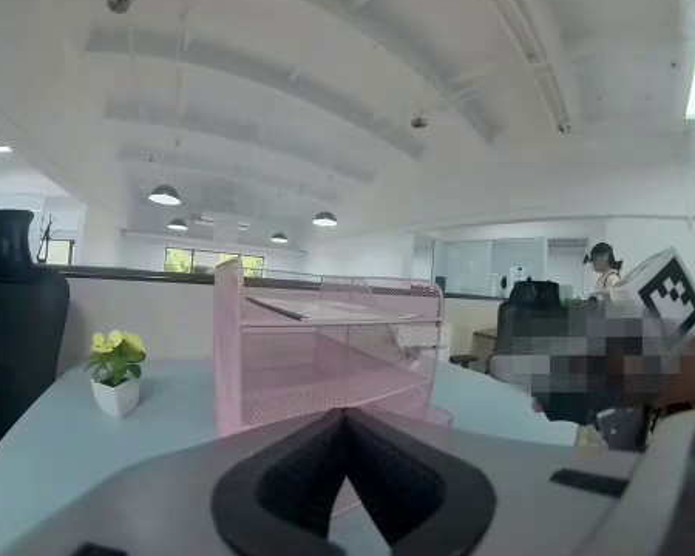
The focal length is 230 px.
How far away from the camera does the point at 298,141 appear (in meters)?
3.776

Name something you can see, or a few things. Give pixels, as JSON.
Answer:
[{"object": "organizer", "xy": [323, 362]}]

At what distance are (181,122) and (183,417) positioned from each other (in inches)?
177.06

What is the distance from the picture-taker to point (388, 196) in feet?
14.593

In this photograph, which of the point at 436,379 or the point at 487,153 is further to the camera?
the point at 487,153

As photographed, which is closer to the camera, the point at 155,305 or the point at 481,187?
the point at 155,305

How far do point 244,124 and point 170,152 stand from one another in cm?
162.1

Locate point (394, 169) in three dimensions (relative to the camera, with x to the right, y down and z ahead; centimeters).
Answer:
(91.7, -211.7, 428.0)

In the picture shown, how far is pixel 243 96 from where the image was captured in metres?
2.749

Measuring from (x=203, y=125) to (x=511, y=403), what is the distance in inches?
186.60

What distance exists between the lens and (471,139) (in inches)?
124.93

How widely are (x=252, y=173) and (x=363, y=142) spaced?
2.380 m

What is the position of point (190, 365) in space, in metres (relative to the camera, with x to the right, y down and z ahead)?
(-0.457, 0.253, 0.576)

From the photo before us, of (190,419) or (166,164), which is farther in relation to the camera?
(166,164)

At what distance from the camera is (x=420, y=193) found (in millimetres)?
3983

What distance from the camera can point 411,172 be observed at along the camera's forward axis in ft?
13.268

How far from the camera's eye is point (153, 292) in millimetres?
560

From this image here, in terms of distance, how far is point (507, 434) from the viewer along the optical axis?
348 mm
